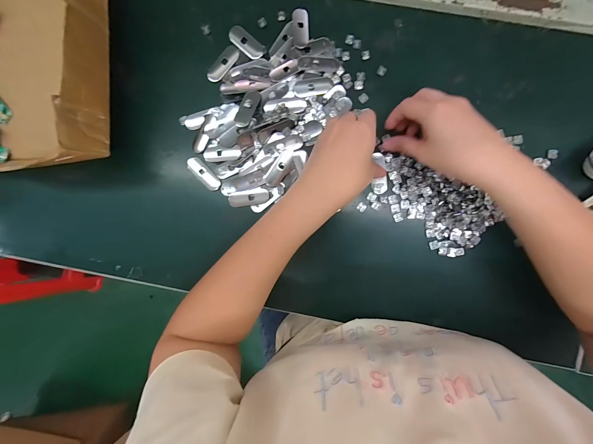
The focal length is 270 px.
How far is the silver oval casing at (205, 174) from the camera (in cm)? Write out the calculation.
Opposite edges: (188, 159), (218, 189)
Real span ~ 5.4 cm
Span in the image = sqrt((218 - 188)**2 + (189 - 159)**2) = 42 px
Depth = focal length * real span / span in the image = 270 * 5.4 / 42 = 34.7 cm
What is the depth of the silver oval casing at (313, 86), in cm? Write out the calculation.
Opposite edges: (292, 91), (333, 83)
Real span ~ 5.0 cm
Span in the image = sqrt((333 - 292)**2 + (91 - 83)**2) = 42 px
Depth = focal length * real span / span in the image = 270 * 5.0 / 42 = 32.1 cm
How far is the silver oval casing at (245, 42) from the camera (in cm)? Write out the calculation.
Opposite edges: (230, 29), (262, 56)
Real span ~ 5.3 cm
Span in the image = sqrt((262 - 230)**2 + (56 - 29)**2) = 42 px
Depth = focal length * real span / span in the image = 270 * 5.3 / 42 = 34.1 cm
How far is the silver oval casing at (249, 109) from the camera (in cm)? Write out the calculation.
Opposite edges: (257, 91), (238, 126)
Real span ~ 4.9 cm
Span in the image = sqrt((257 - 238)**2 + (126 - 91)**2) = 40 px
Depth = focal length * real span / span in the image = 270 * 4.9 / 40 = 33.1 cm
